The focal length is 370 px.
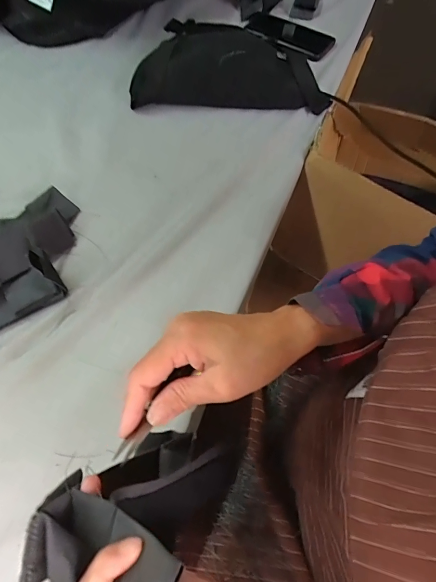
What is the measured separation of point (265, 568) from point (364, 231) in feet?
1.506

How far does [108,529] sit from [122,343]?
20.5 cm

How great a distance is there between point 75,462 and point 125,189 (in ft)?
1.106

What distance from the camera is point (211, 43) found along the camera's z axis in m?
0.573

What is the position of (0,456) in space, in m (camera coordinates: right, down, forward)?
(-0.203, 0.154, 0.340)

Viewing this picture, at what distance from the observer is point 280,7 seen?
712 mm

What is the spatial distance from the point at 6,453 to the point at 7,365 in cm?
8.7

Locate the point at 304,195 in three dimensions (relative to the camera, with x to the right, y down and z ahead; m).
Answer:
(0.135, -0.149, 0.571)

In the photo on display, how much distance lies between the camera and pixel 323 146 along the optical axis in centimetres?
105.6

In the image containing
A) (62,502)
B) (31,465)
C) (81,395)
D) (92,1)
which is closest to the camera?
(62,502)

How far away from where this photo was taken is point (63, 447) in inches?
13.77

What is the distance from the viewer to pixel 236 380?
0.768ft

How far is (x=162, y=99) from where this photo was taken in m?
0.577

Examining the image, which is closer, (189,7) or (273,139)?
(273,139)

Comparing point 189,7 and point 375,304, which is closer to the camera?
point 375,304

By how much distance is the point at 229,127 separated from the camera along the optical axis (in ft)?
1.773

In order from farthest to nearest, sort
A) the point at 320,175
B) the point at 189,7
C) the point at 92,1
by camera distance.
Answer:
the point at 189,7 → the point at 92,1 → the point at 320,175

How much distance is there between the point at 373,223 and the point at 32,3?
67.4 cm

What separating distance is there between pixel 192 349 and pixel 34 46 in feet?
2.379

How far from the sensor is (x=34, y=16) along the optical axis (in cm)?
63.5

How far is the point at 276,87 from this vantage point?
56.6 centimetres

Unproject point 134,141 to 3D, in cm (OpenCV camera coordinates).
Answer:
(-12.4, -22.0, 53.9)

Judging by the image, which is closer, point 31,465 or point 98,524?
point 98,524
